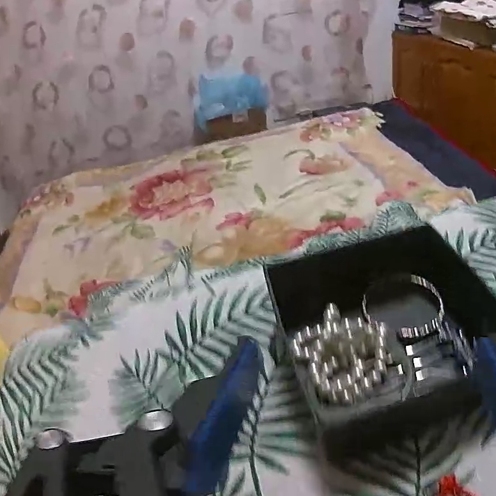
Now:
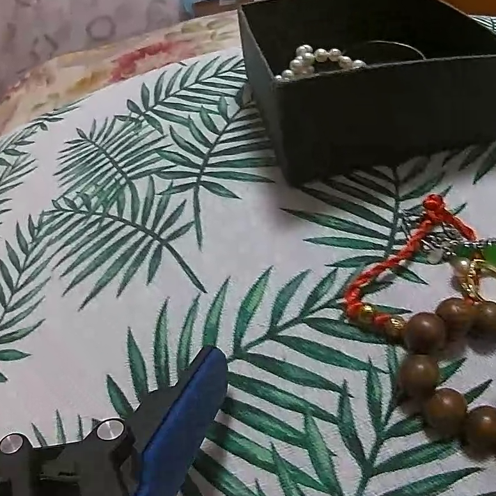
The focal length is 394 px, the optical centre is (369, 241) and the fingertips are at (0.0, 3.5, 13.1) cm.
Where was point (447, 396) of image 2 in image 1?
out of view
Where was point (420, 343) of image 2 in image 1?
out of view
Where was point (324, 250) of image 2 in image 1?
out of view
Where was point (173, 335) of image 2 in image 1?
out of view
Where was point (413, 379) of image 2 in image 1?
out of view
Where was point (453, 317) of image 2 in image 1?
out of view
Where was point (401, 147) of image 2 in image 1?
[421, 419]
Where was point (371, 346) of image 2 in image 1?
out of view
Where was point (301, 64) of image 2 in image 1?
[328, 341]
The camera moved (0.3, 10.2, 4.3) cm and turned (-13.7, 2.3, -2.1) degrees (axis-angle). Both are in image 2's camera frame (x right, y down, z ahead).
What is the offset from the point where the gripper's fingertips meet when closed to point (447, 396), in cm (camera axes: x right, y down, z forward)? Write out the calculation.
In image 1: out of view, so can't triangulate
Depth by eye ≈ 11.4 cm
Right of the camera ≈ 2.4 cm
Down from the camera ≈ 4.8 cm
Offset = (right, down, depth) − fingertips = (2.4, 4.8, 11.4) − (0.0, 3.5, 13.1) = (2.4, 1.3, -1.7) cm
Is that point where the fingertips would close? maybe
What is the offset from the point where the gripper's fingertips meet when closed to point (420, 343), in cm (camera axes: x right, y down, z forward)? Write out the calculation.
In image 1: out of view, so can't triangulate
Depth by eye ≈ 12.1 cm
Right of the camera = (x − centre x) × depth ÷ focal length = (420 − 369) × 12.1 ÷ 394 = 1.6 cm
Down from the camera = (y − centre y) × depth ÷ focal length = (343 − 241) × 12.1 ÷ 394 = 3.1 cm
Offset = (right, down, depth) − fingertips = (1.6, 3.1, 12.1) − (0.0, 3.5, 13.1) = (1.6, -0.4, -1.0) cm
Is that point where the fingertips would close? yes
